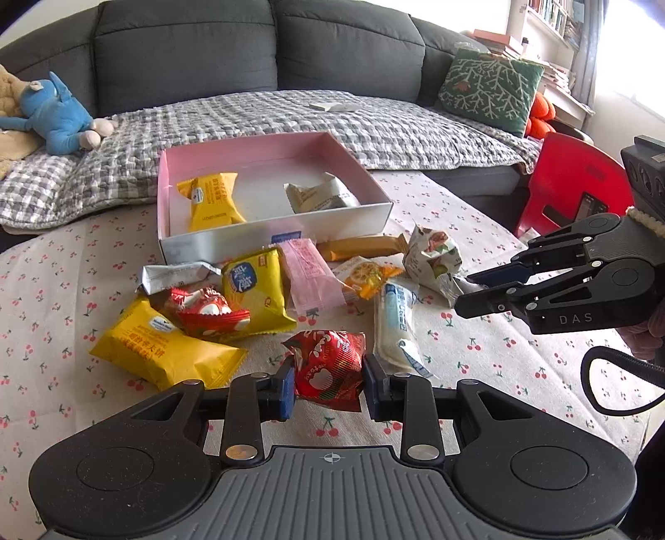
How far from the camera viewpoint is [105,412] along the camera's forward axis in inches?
6.82

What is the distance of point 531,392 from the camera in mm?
222

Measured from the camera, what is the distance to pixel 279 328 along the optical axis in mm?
231

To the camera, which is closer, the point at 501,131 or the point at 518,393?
the point at 518,393

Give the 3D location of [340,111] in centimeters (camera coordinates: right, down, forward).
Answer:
(1.5, -36.9, 57.8)

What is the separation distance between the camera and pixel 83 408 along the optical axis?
16.9cm

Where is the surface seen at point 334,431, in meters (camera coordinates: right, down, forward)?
(0.001, 0.096, 0.191)

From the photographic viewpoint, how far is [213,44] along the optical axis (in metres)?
0.646

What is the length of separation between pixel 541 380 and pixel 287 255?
0.869ft

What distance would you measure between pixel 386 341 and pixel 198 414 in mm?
164

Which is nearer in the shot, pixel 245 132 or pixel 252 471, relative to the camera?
pixel 252 471

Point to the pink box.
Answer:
[274,239]

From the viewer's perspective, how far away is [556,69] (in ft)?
3.745

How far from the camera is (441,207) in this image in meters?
0.464

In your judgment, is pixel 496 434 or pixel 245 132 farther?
pixel 245 132

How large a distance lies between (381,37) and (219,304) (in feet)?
3.806

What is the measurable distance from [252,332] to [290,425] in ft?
0.249

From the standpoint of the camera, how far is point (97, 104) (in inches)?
22.47
